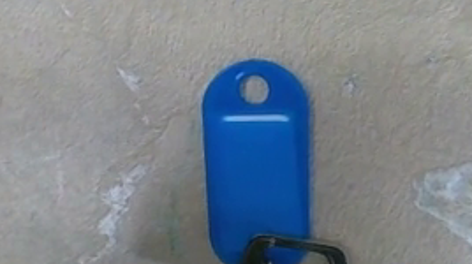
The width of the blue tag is 0.02 m.
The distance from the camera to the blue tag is 0.14 m.
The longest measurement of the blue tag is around 0.04 m.
